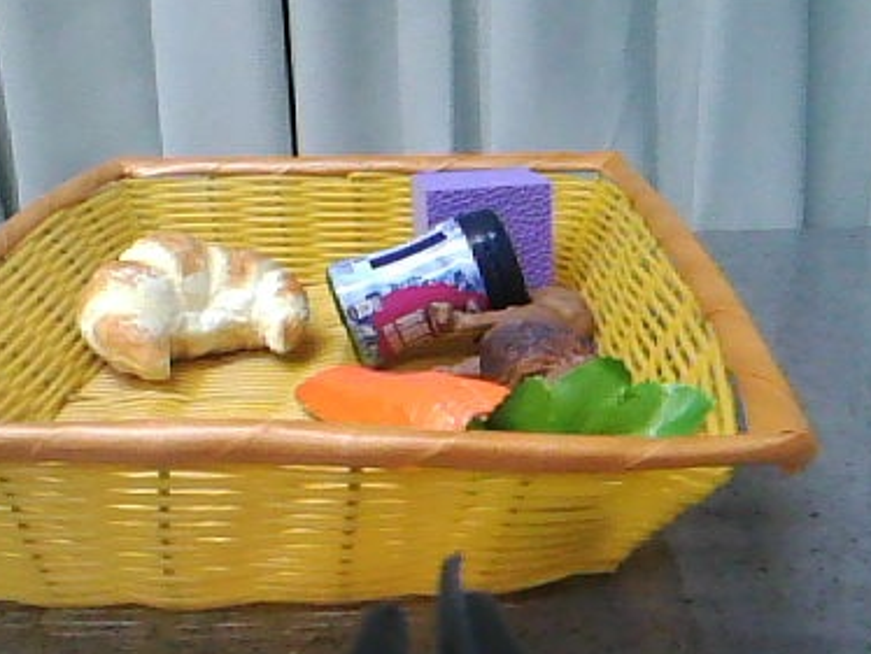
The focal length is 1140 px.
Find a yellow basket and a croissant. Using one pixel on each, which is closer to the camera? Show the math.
Yellow basket: pixel (229, 508), depth ≈ 27.5 cm
Croissant: pixel (192, 296), depth ≈ 49.8 cm
Comparison: 27.5 < 49.8
Closer: yellow basket
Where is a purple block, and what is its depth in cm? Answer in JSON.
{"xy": [527, 217], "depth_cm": 52.6}
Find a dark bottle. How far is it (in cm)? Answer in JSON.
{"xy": [432, 282], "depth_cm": 47.5}
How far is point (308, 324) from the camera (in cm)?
50.5
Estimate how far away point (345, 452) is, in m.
0.260
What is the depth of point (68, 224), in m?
0.548
